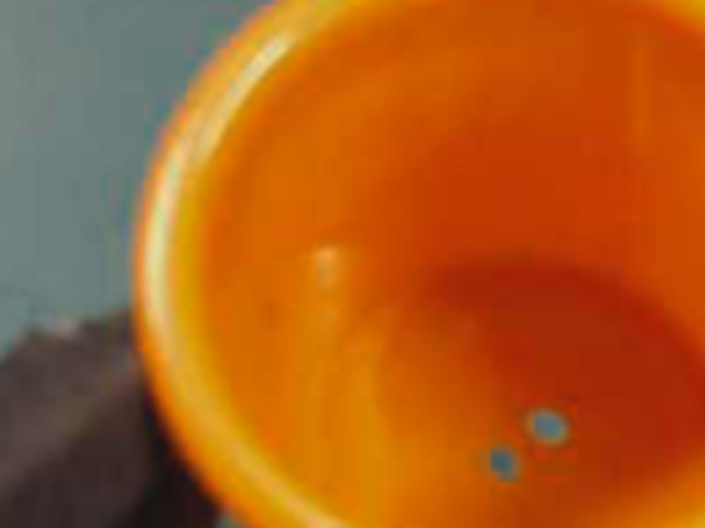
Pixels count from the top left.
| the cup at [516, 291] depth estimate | 17cm |
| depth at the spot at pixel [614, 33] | 14cm |
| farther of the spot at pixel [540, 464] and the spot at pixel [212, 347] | the spot at pixel [540, 464] |
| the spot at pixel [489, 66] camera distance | 15cm |
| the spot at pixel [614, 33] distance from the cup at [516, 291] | 4cm |
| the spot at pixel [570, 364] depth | 17cm |
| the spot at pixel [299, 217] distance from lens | 15cm |
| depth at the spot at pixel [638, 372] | 17cm |
